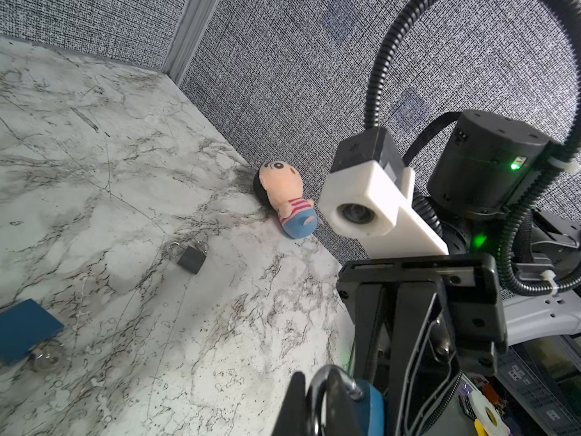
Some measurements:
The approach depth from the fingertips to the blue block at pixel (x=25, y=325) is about 4 in.
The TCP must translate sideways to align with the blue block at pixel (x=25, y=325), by 9 in to the left.
